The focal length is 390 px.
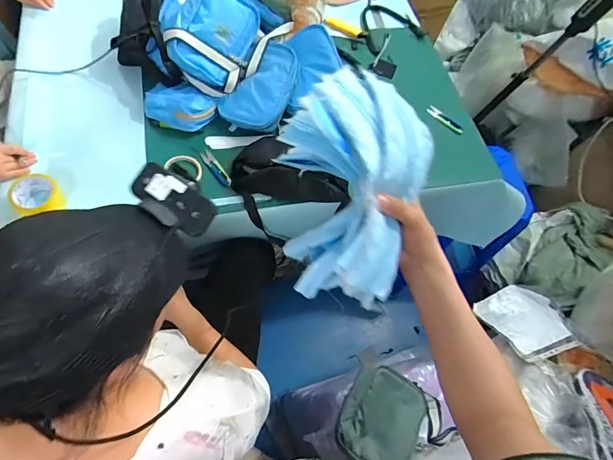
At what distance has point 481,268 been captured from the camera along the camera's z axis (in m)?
1.47

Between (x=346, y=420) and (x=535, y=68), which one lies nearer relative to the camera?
(x=346, y=420)

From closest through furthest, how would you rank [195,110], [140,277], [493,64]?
1. [140,277]
2. [195,110]
3. [493,64]

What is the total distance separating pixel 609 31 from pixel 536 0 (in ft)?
1.71

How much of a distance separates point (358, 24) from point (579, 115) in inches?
31.56

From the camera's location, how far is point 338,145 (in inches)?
17.65

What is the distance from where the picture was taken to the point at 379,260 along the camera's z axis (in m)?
0.47

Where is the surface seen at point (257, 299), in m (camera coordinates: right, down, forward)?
(-0.129, 0.180, 1.000)

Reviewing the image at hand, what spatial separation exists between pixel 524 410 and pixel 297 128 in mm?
408

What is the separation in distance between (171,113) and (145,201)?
0.54 metres

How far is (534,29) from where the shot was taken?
1.64m

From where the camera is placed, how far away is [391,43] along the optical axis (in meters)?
1.12

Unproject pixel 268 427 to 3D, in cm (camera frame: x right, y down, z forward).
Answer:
(-13.7, 69.1, 135.0)

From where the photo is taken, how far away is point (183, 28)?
2.805 ft

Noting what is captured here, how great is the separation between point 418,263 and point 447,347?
10.6 centimetres

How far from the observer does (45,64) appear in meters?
0.98

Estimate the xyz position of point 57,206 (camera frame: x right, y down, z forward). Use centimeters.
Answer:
(-53.9, -5.2, 78.6)

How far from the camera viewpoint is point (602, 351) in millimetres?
1224

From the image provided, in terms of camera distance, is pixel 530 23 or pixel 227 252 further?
pixel 530 23

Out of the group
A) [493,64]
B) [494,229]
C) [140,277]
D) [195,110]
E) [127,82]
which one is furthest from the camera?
[493,64]

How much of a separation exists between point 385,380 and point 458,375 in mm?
497

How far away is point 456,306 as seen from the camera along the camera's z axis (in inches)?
19.53

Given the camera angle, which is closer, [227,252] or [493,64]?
[227,252]
